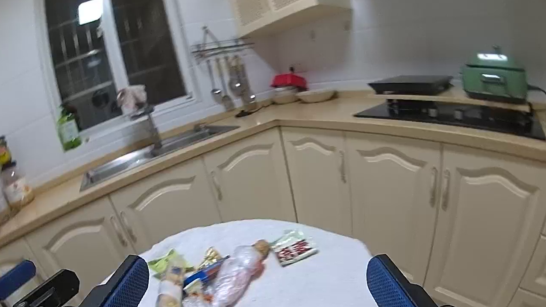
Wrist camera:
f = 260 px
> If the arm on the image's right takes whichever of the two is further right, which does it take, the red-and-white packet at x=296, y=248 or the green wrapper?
the red-and-white packet
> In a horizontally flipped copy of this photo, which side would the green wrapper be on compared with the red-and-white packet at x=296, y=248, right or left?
right
